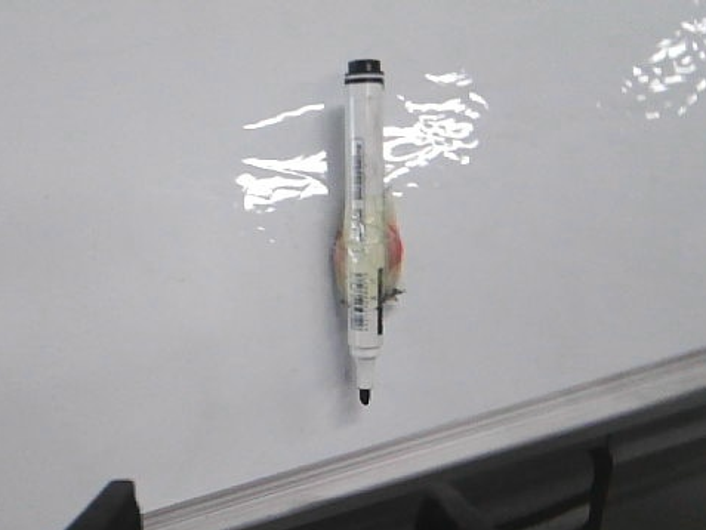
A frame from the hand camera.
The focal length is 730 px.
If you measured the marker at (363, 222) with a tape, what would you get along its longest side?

Approximately 137mm.

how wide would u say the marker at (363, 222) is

Approximately 17mm.

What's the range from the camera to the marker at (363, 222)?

Approximately 289mm.

